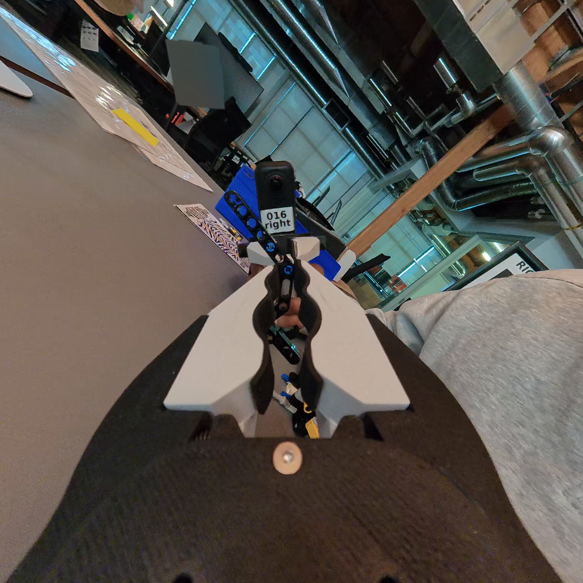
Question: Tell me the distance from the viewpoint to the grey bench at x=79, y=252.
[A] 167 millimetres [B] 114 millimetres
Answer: [A]

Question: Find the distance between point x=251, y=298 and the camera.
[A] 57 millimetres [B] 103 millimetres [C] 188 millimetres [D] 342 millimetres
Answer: [B]

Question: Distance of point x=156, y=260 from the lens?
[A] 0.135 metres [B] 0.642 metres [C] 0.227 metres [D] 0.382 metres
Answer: [C]

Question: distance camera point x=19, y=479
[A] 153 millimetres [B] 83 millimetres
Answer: [B]

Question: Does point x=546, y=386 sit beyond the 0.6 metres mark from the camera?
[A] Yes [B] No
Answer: [B]

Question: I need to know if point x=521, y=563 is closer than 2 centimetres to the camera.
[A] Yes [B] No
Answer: [B]

